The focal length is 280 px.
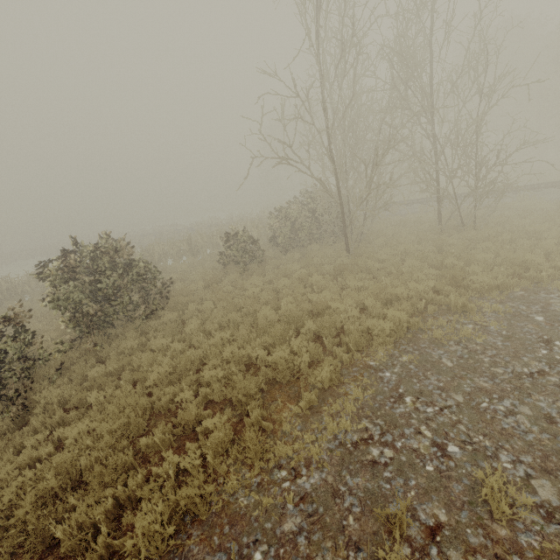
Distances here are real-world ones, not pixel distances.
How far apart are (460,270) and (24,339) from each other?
40.3 feet

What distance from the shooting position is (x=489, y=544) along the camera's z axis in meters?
3.09

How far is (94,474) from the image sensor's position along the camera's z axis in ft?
14.0

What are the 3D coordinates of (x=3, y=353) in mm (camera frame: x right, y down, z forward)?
(-6668, 1759, 6742)

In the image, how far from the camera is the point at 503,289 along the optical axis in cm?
808

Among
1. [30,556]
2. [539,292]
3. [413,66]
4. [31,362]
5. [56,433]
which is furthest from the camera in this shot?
[413,66]

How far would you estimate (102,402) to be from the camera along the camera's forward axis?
256 inches

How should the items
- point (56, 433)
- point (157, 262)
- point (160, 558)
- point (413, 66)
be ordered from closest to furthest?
point (160, 558), point (56, 433), point (413, 66), point (157, 262)

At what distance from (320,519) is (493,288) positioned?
7.80 metres

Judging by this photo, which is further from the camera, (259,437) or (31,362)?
(31,362)

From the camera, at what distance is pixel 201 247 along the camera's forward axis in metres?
20.2

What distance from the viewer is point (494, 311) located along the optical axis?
23.7 ft

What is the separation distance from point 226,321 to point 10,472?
5.83m

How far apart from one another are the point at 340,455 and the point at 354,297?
16.3 feet

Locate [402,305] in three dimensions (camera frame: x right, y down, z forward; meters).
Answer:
(3.23, 0.68, 7.42)

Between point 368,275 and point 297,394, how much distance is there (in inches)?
243

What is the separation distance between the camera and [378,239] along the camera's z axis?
13727mm

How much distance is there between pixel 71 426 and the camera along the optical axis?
18.9 ft

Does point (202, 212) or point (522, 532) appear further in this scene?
point (202, 212)

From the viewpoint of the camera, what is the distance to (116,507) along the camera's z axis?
419 cm

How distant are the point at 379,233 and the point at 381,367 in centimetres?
1023

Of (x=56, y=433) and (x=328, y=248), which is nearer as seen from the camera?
(x=56, y=433)
